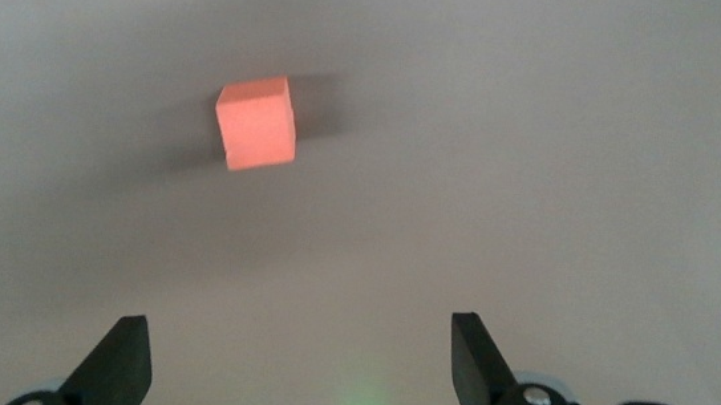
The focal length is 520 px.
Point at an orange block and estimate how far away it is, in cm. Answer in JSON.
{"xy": [254, 109], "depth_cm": 43.7}
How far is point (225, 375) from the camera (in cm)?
62.2
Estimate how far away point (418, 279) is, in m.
0.58
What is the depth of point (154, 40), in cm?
46.7
